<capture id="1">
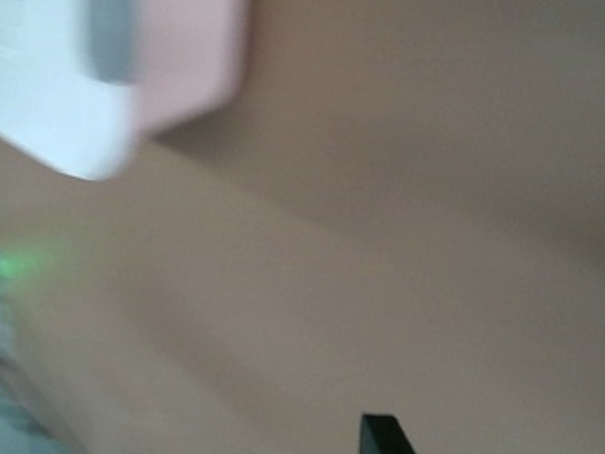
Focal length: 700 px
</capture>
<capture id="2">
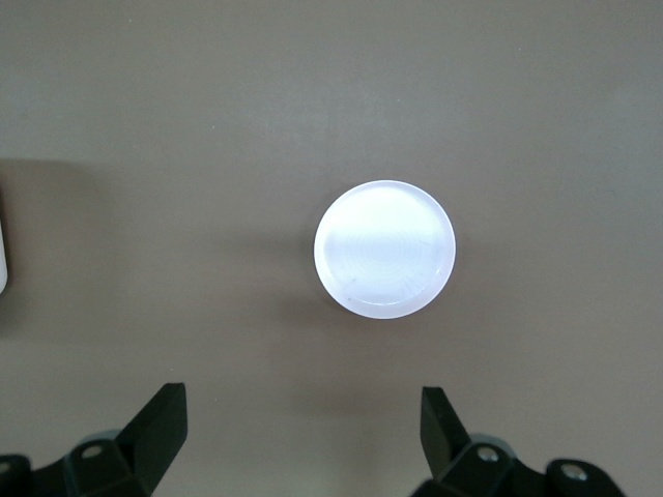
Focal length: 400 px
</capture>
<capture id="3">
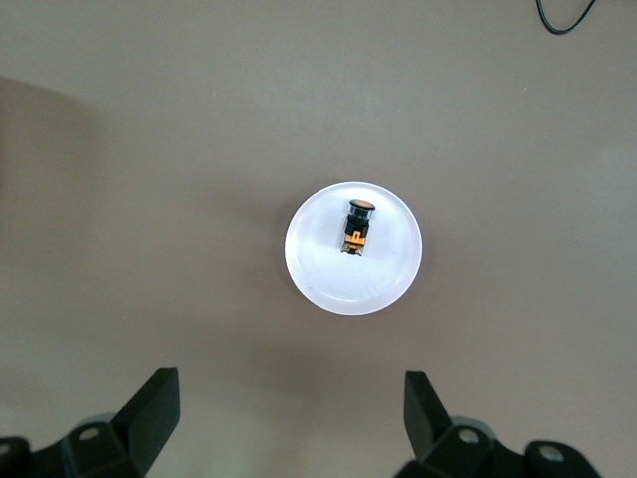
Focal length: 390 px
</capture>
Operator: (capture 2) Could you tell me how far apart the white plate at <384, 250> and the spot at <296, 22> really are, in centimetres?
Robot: About 30.6 cm
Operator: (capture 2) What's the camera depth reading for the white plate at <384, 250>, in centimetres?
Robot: About 53.7 cm
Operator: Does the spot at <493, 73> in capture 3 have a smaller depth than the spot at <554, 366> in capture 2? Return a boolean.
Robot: True
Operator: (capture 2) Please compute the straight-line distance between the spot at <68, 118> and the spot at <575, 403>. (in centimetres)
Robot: About 79.5 cm
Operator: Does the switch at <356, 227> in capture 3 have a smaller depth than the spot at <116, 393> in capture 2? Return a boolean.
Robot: True
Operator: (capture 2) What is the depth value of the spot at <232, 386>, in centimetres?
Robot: About 57.0 cm
